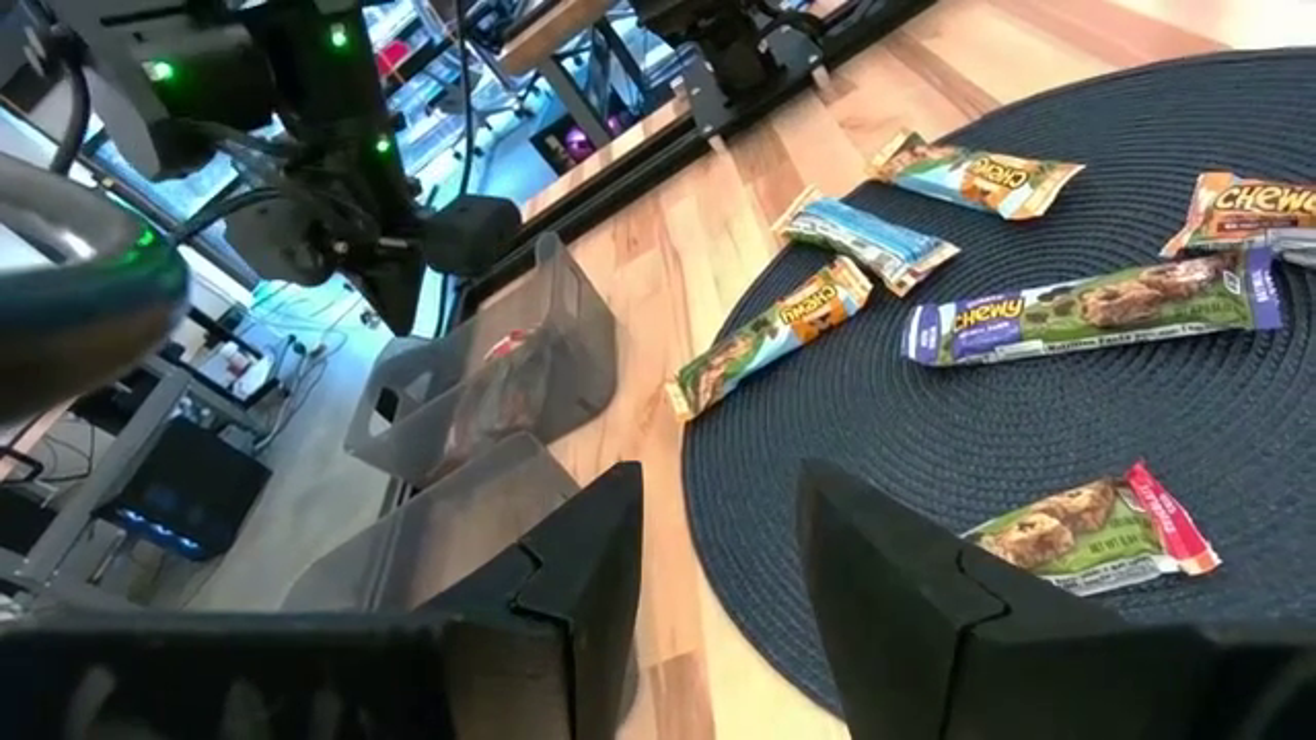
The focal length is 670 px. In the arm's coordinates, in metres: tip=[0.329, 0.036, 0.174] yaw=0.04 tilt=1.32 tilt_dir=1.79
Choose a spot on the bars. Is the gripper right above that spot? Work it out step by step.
Bars: pixel (1080, 309)
Where the gripper would land: below the picture
Offset right in the picture: about 0.102 m
Offset up in the picture: about 0.170 m
Picture right, in the arm's axes = (cos(yaw), sin(yaw)) = (cos(0.04), sin(0.04)) = (0.999, 0.040)
Picture up, in the arm's axes = (-sin(yaw), cos(yaw)) = (-0.040, 0.999)
Move = offset right * picture right + offset up * picture up = 0.102 * (0.999, 0.040) + 0.170 * (-0.040, 0.999) = (0.095, 0.174) m
Goal = tip + move = (0.329, 0.036) + (0.095, 0.174) = (0.424, 0.210) m
Length of the move = sqrt(0.095^2 + 0.174^2) = 0.198 m
Lined up (within 0.02 m)? 0.198 >= 0.02, so no
